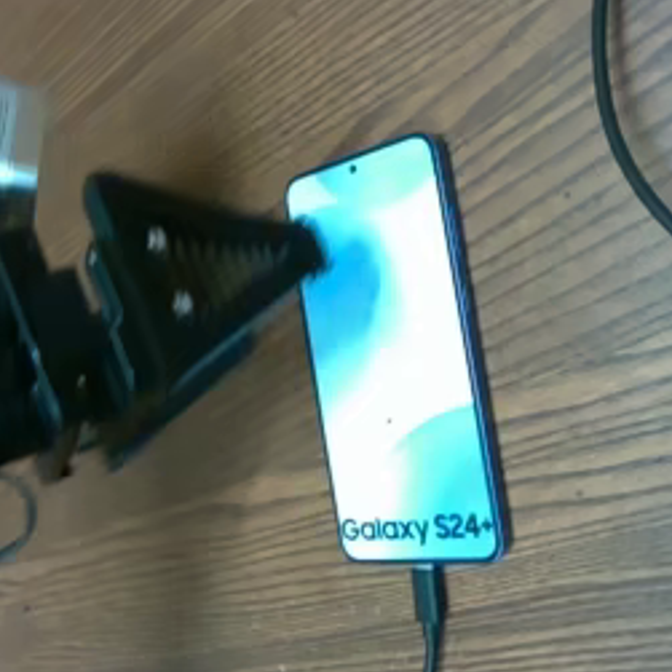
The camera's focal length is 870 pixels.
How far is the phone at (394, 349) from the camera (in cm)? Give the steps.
Real size ≈ 15.7 cm
Edge pixels: (362, 154), (429, 561)
Size in the image = √((429 - 362)² + (561 - 154)²) = 412 px
Distance = focal length · real size / size in the image = 870 · 15.7 / 412 = 33.2 cm
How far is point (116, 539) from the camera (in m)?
0.454
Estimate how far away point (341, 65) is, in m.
0.346
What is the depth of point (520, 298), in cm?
30.8
